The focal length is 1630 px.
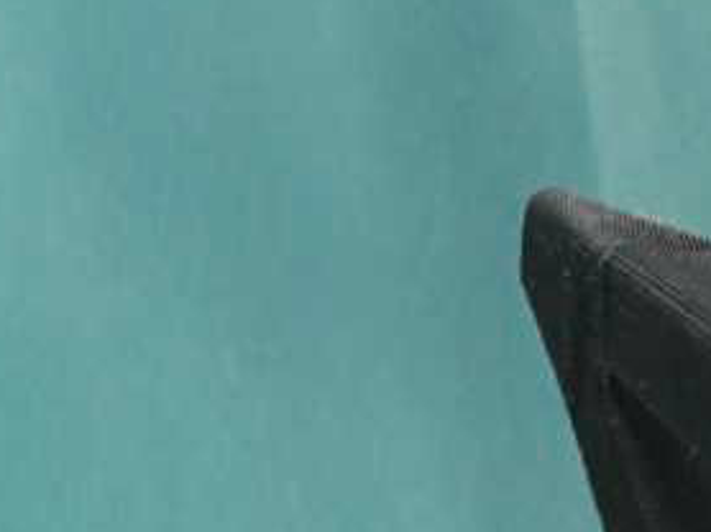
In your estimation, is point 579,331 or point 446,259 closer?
point 579,331

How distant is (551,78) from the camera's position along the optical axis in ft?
0.925

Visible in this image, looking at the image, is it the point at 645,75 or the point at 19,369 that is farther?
the point at 645,75

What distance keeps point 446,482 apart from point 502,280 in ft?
0.113

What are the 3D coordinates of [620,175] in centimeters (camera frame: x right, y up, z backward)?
(4.4, 1.5, -28.0)

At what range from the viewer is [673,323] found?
12.6cm

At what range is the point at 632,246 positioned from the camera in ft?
0.460

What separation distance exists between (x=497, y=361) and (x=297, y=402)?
0.033 m

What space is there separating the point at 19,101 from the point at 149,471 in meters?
0.066

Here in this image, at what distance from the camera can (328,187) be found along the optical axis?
0.899 feet

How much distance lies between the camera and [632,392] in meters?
0.141

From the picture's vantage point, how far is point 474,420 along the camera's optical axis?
269 millimetres

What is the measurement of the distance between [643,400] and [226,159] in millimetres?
144

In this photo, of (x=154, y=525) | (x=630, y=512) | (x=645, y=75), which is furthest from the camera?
(x=645, y=75)

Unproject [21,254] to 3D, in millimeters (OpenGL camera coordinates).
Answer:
(-55, 2, -266)

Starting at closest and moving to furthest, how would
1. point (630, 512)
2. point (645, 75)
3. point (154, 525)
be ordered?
point (630, 512) → point (154, 525) → point (645, 75)

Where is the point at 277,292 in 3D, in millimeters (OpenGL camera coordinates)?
(-13, -4, -270)

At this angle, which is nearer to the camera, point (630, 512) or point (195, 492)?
point (630, 512)

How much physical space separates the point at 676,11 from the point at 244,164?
0.080m

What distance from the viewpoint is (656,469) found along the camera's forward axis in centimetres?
14.0

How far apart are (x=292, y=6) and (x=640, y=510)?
0.159 meters

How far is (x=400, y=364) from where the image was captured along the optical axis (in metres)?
0.269

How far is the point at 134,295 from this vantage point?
267mm
